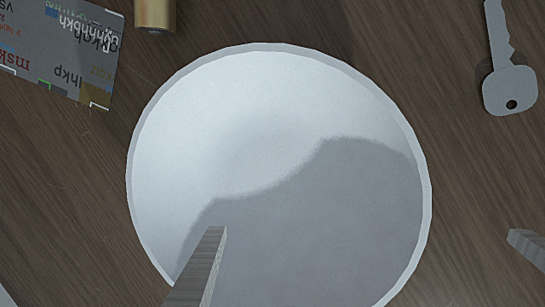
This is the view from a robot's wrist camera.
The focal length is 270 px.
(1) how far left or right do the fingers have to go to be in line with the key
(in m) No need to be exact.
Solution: 0.06 to the right
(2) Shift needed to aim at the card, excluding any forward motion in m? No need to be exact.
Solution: 0.15 to the left / 0.06 up
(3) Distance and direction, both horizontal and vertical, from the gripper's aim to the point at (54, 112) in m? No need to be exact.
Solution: 0.16 to the left / 0.02 up
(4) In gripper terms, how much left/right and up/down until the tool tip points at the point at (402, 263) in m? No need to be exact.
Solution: 0.02 to the right / 0.03 down
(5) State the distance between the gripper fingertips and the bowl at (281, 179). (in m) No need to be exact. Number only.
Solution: 0.06
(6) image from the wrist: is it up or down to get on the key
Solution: up
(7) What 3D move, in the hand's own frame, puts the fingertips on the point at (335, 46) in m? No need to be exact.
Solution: 0.00 to the left / 0.05 up / 0.06 forward
